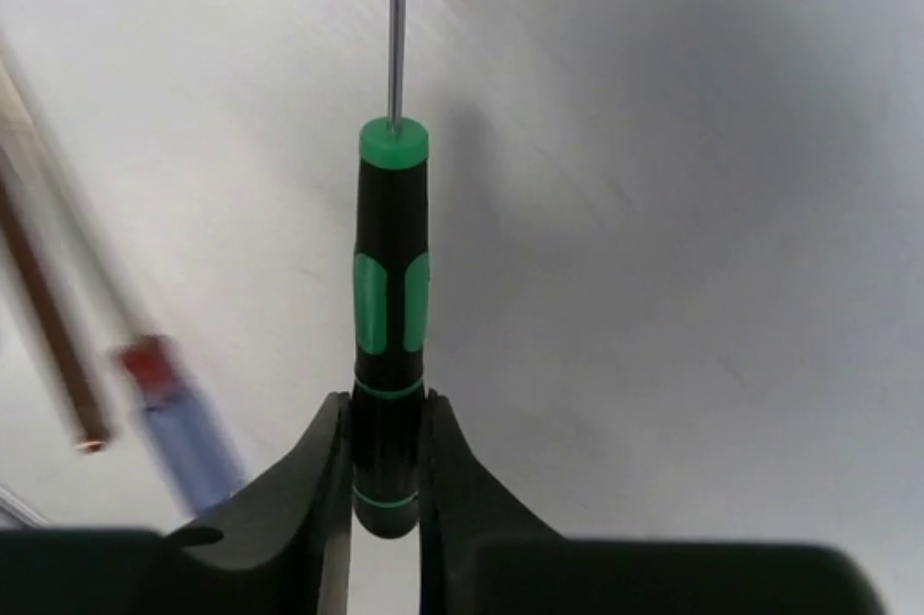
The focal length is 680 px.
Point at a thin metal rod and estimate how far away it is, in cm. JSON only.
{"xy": [399, 7], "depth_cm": 12.1}
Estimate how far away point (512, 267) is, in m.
0.149
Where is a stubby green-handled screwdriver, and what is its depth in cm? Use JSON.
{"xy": [392, 212], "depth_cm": 10.4}
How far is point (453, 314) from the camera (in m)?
0.163
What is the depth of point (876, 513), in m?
0.159
